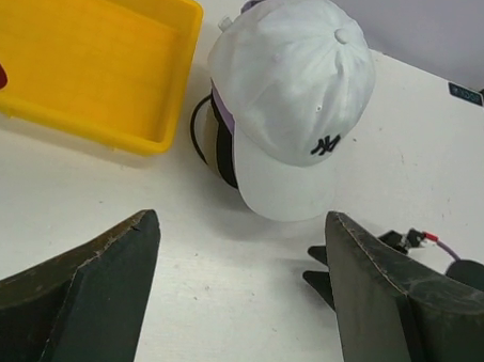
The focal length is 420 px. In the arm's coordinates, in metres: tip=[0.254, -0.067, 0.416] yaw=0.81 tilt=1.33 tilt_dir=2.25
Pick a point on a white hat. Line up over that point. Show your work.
White hat: at (291, 65)
Spot straight below the gripper: (88, 311)
Error right in the picture ≈ 0.123 m
Error up in the picture ≈ 0.216 m
Picture right, in the arm's axes = (cos(yaw), sin(yaw)) = (cos(0.81), sin(0.81)) = (0.689, 0.724)
Picture up, in the arm's axes = (-sin(yaw), cos(yaw)) = (-0.724, 0.689)
Move = error right * picture right + error up * picture up = 0.123 * (0.689, 0.724) + 0.216 * (-0.724, 0.689) = (-0.072, 0.238) m
New position = tip + move = (0.254, -0.067) + (-0.072, 0.238) = (0.182, 0.171) m
Length of the move = sqrt((-0.072)^2 + 0.238^2) = 0.249 m
Lined up before moving (within 0.02 m)? 0.249 >= 0.02, so no
